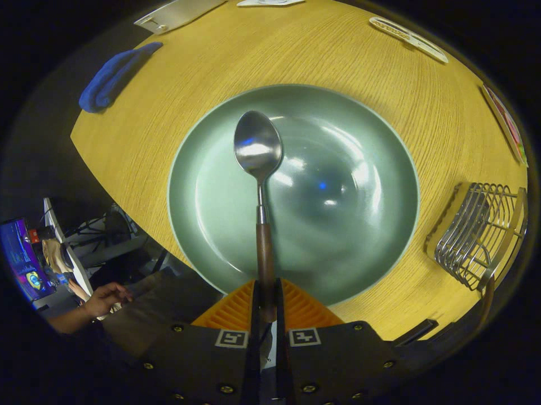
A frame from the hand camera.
The point at (415, 251) is it farther from camera than the point at (217, 97)? Reply YES or NO.
NO
Compute the depth of the point at (364, 183) in camera coordinates.
0.130 m
Now find how far the point at (269, 175) is from the point at (217, 97).
0.112 m
Compute the depth of the point at (203, 97) in camera coordinates.
0.155 m
camera to the point at (258, 168) distance pls
0.140 m
Give me the range from the camera to the point at (269, 175).
0.142 m
Tell me how far into the scene the point at (280, 199) sits, measured from the camera.
0.146 m
